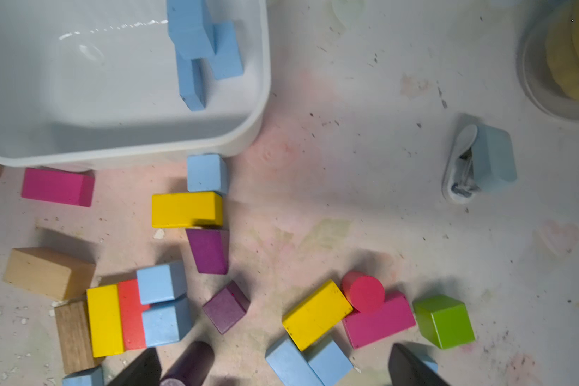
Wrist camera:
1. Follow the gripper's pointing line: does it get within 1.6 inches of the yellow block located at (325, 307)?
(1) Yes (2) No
2
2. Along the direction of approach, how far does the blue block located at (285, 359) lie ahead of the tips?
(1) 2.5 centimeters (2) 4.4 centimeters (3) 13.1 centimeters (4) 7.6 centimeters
4
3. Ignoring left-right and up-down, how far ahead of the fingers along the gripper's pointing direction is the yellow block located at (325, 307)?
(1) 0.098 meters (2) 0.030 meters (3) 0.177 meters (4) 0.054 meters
1
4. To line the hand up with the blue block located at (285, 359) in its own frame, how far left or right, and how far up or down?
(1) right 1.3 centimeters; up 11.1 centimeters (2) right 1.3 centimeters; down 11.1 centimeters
2
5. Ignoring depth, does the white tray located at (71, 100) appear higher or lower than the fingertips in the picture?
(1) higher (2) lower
1
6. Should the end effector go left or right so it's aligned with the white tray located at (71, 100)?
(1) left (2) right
1
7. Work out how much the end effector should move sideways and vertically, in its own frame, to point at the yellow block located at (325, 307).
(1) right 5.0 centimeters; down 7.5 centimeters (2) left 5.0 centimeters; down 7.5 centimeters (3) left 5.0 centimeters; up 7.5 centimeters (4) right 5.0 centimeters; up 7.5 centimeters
1
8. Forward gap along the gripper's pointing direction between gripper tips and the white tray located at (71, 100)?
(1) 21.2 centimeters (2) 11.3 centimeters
1
